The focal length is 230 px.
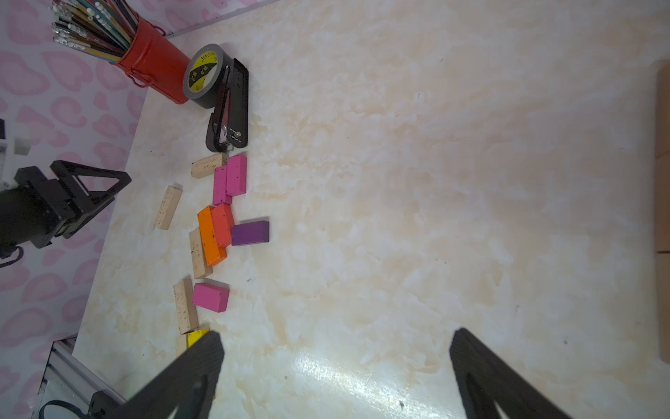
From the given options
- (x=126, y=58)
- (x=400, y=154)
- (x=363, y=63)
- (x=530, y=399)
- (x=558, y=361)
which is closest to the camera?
(x=530, y=399)

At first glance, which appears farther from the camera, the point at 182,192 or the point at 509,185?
the point at 182,192

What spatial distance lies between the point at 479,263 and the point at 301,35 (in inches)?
16.39

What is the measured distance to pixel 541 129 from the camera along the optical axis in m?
0.24

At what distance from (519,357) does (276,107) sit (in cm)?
42.4

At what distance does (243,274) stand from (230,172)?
15.4 cm

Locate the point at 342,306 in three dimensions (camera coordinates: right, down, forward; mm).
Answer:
(13, 108, 284)

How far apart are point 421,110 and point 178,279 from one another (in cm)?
45.5

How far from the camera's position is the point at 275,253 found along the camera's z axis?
1.104ft

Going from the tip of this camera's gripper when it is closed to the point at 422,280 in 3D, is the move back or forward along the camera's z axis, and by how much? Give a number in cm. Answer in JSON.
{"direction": "forward", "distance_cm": 15.9}

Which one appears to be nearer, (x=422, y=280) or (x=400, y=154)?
(x=422, y=280)

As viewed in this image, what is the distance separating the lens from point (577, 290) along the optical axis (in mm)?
204

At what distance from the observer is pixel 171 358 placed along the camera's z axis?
38.0 cm

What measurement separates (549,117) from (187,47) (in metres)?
0.69

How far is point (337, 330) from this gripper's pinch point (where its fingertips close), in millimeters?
203

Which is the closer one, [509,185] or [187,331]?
[509,185]

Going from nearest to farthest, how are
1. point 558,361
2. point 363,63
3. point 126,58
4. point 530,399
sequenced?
point 530,399
point 558,361
point 363,63
point 126,58

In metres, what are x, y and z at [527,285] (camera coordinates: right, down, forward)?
(0.182, 0.065, 0.218)

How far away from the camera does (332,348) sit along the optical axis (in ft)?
0.92

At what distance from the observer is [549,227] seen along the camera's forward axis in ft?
0.72

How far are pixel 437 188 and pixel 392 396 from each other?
0.700 feet

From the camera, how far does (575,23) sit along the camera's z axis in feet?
0.79

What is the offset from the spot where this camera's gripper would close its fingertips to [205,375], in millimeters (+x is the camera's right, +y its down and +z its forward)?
(-46, 5, -11)

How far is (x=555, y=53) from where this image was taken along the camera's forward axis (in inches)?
9.59

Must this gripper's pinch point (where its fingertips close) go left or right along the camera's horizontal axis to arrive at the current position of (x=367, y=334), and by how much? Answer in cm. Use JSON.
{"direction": "right", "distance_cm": 3.9}

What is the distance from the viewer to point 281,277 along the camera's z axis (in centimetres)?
32.5

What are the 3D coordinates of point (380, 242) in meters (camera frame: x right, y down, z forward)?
(0.058, 0.036, 0.279)
